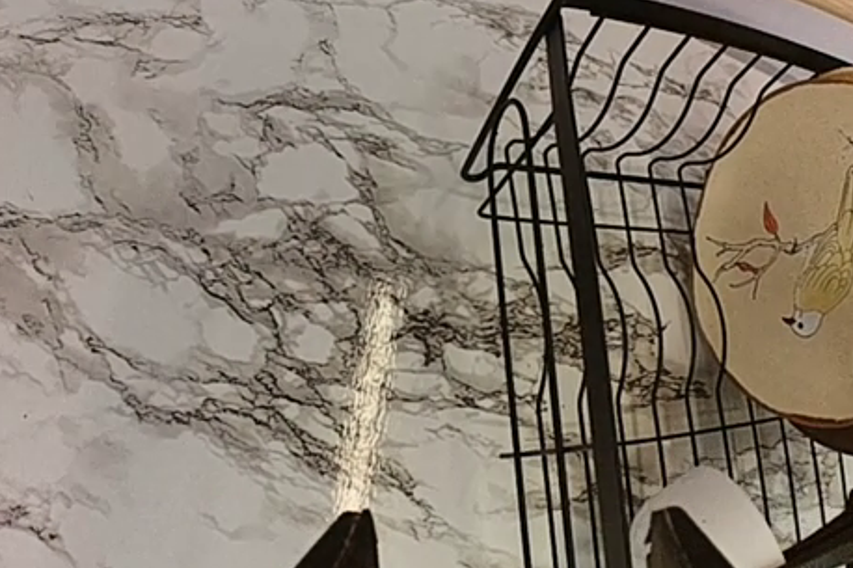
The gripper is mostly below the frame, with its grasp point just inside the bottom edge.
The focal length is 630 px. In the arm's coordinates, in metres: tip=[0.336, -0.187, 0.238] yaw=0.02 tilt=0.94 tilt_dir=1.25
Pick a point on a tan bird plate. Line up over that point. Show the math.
Tan bird plate: at (844, 228)
Going straight down, the gripper lands at: (329, 506)
Gap right in the image ≈ 0.249 m
Gap up in the image ≈ 0.136 m
Image right, in the arm's axes = (cos(yaw), sin(yaw)) = (cos(0.02), sin(0.02)) = (1.000, 0.020)
Image up, in the arm's axes = (-sin(yaw), cos(yaw)) = (-0.020, 1.000)
Move = gap right · image right + gap up · image up = 0.249 · (1.000, 0.020) + 0.136 · (-0.020, 1.000) = (0.246, 0.141) m
Goal = tip + move = (0.336, -0.187) + (0.246, 0.141) = (0.582, -0.046) m
Distance to move = √(0.246² + 0.141²) = 0.284 m
Lined up already (within 0.02 m)? 0.284 ≥ 0.02, so no
